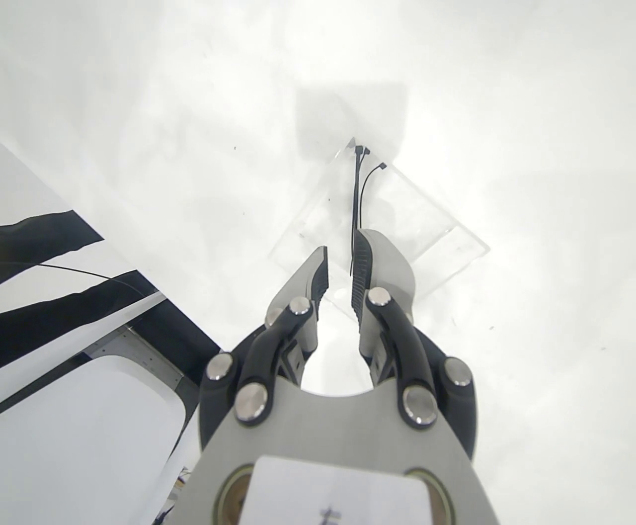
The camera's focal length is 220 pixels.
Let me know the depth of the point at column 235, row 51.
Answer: The depth is 138 mm.
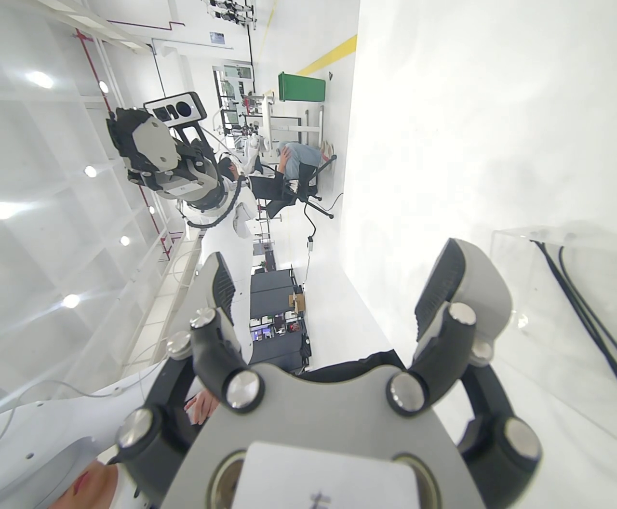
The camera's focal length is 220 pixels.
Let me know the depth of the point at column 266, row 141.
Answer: The depth is 2472 mm.
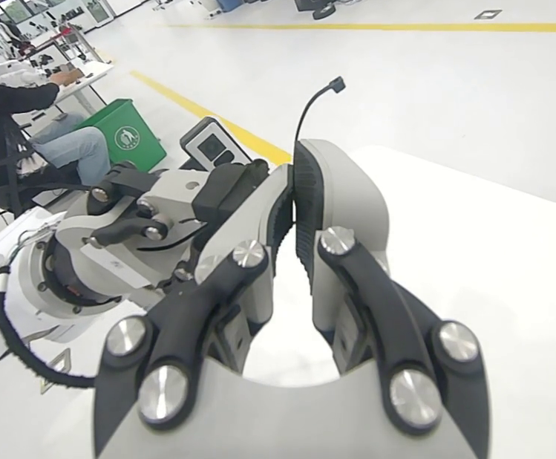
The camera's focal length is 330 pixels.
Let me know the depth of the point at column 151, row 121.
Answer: The depth is 2882 mm.
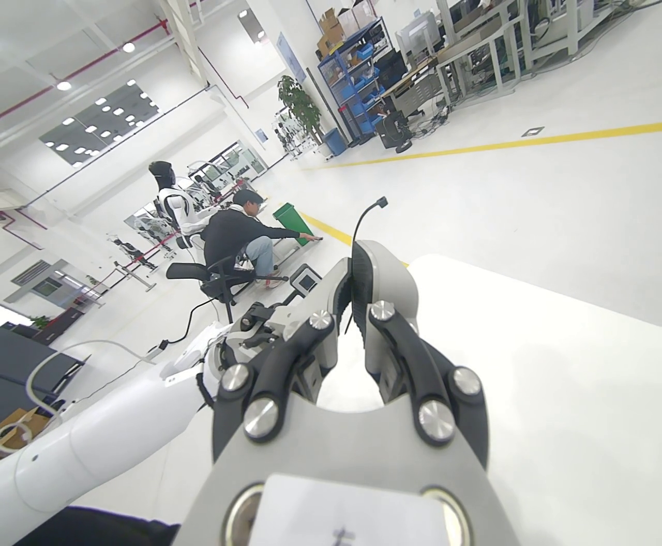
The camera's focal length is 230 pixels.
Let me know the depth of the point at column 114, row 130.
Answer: The depth is 5166 mm.
